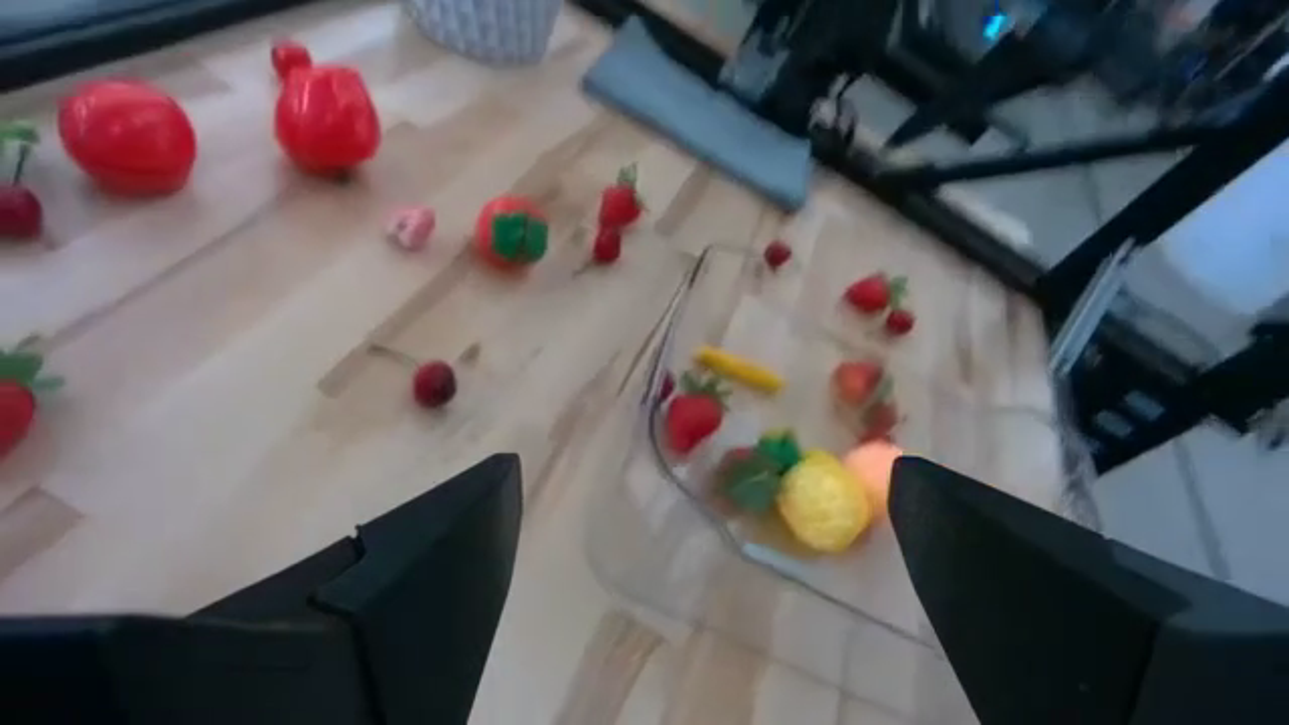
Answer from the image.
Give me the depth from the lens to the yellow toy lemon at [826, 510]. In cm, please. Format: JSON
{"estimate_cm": 36.5}
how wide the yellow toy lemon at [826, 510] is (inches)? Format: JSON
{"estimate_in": 2.0}
